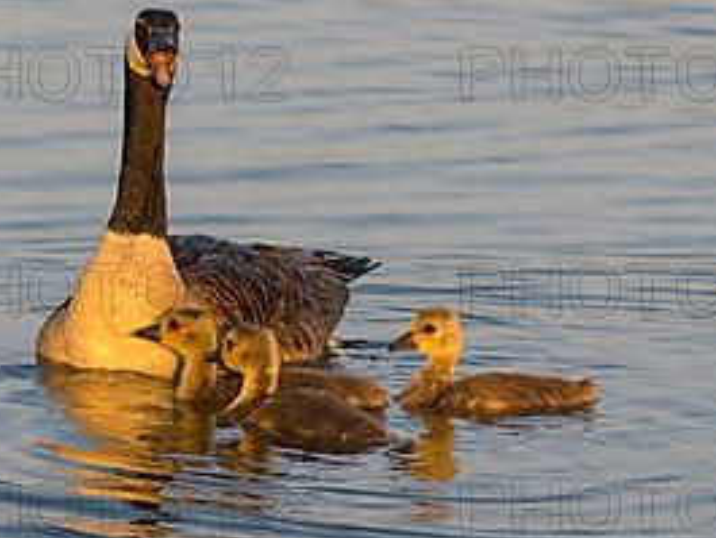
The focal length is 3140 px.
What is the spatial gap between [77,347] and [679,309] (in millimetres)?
2882

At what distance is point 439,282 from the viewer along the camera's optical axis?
1521cm

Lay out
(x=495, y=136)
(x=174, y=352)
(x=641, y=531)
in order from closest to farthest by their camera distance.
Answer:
(x=641, y=531), (x=174, y=352), (x=495, y=136)

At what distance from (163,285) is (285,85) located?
4642 mm

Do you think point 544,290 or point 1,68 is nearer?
point 544,290

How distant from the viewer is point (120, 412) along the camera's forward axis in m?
13.1

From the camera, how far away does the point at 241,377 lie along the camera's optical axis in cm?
1350

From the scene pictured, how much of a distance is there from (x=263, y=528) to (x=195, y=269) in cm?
353

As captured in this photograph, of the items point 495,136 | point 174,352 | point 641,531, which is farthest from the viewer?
point 495,136

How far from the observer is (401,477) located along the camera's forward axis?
11884mm

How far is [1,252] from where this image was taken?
15420 mm

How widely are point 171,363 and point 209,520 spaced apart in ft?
8.95

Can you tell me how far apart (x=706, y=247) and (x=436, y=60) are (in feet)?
13.2

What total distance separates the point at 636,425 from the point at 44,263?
3762 mm

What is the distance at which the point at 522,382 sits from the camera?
12.8m

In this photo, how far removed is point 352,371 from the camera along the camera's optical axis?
14458 mm

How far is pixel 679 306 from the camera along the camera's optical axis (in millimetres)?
14708

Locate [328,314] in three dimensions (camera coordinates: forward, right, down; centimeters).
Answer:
(1455, -14, 21)

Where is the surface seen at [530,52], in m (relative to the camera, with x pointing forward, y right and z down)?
(19.55, 1.07, -1.33)

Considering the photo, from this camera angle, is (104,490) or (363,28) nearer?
(104,490)

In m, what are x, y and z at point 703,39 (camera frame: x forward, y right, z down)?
(20.11, 2.19, -1.45)

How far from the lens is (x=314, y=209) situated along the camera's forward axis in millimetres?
16311
